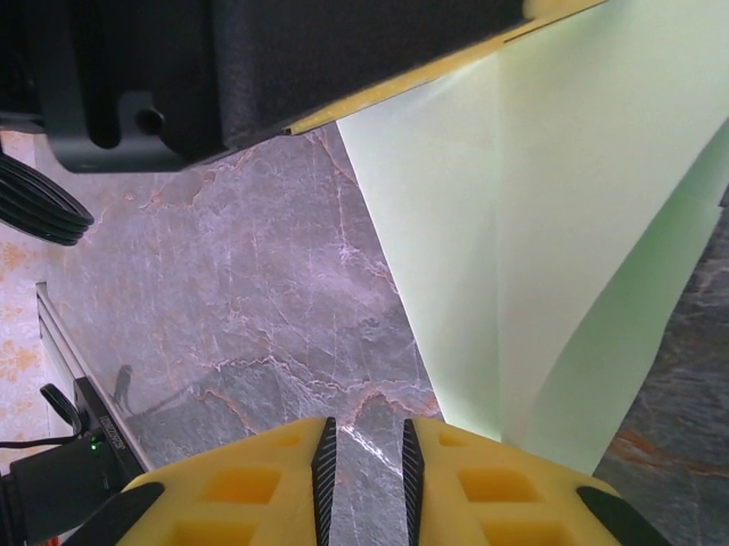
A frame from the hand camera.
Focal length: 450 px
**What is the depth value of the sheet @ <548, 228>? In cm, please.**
approximately 9 cm

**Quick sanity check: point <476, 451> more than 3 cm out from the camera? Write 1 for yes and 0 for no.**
1

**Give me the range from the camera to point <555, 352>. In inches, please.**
approximately 4 in

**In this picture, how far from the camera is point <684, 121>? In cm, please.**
approximately 7 cm

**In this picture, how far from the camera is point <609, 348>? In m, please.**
approximately 0.08 m

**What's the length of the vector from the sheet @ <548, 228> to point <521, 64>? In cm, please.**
approximately 3 cm

